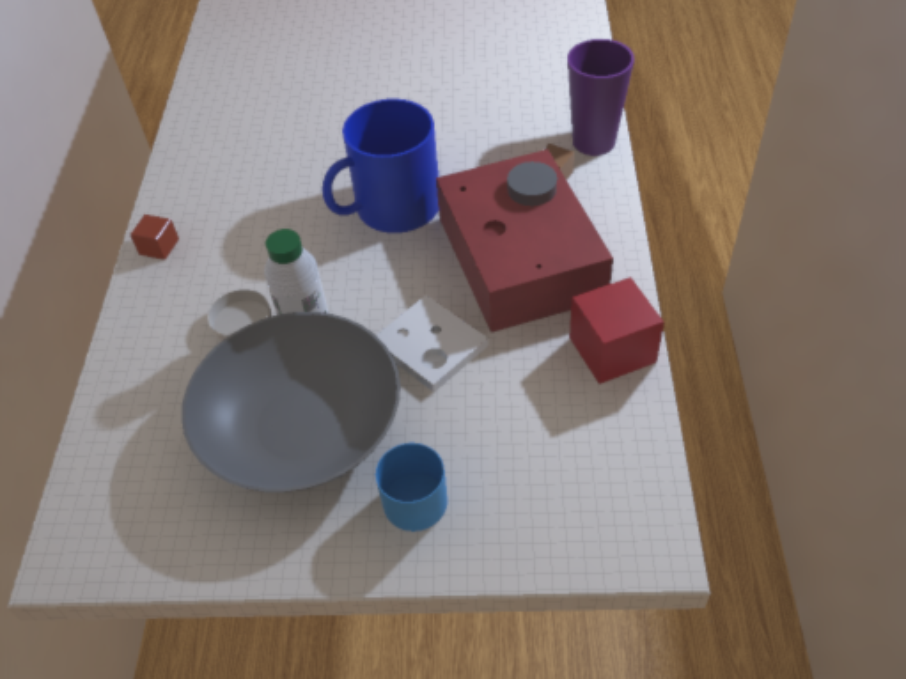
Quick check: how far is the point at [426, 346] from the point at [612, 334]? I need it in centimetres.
17.0
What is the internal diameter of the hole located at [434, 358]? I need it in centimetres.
2.4
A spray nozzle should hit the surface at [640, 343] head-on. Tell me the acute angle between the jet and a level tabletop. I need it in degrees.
0
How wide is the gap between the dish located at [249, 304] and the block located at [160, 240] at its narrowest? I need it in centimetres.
9.8
